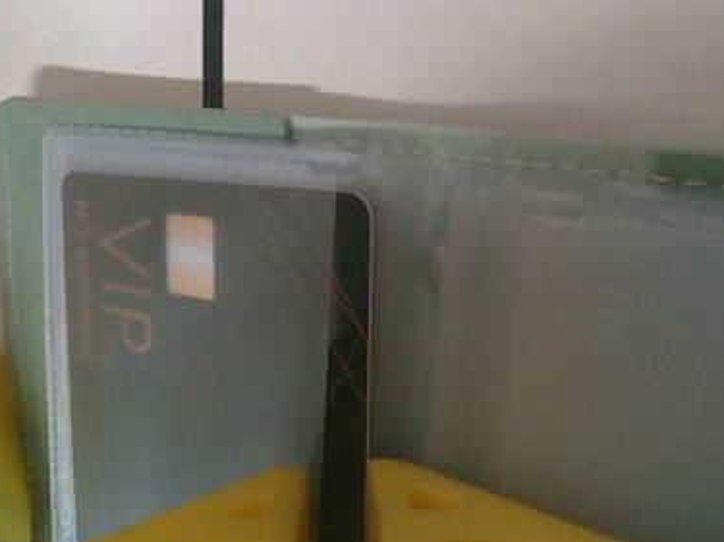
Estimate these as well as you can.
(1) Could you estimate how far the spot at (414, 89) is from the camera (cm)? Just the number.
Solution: 9.1
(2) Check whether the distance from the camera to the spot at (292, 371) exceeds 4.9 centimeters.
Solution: Yes
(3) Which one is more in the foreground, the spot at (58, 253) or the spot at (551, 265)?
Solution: spot at (551, 265)
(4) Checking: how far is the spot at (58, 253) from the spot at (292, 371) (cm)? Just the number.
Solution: 4.7
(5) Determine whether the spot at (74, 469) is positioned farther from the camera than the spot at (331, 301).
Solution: Yes
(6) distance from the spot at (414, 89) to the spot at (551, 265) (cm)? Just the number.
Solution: 2.6
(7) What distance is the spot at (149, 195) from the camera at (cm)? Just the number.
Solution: 11.1
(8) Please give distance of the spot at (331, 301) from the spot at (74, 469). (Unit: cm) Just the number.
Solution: 6.2
